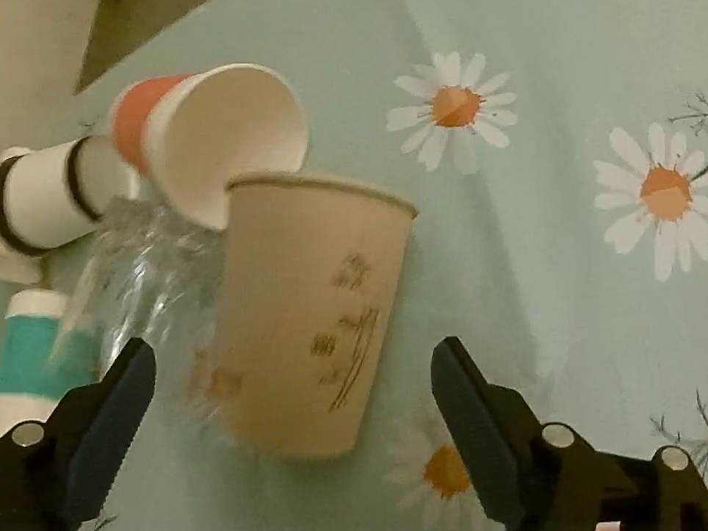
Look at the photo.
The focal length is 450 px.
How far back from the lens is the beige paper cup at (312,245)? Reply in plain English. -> In this image, the depth of the beige paper cup at (312,245) is roughly 5.1 inches.
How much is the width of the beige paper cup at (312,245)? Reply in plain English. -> The real width of the beige paper cup at (312,245) is roughly 2.1 inches.
